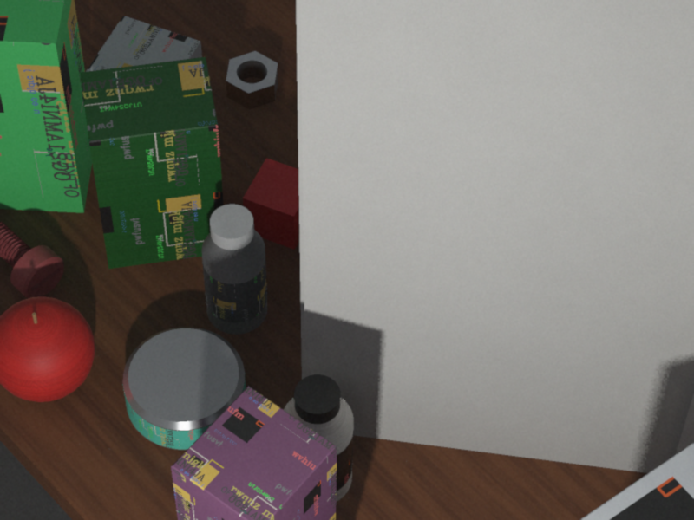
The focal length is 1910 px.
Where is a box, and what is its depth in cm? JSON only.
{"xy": [153, 159], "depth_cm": 133.0}
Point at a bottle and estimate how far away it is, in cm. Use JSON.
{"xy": [234, 271], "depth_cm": 133.1}
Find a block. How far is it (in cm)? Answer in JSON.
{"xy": [275, 203], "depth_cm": 141.1}
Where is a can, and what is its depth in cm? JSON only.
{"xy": [180, 384], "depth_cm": 132.6}
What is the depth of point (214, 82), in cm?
153.3
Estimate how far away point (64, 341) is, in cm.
131.4
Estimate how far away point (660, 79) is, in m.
1.002
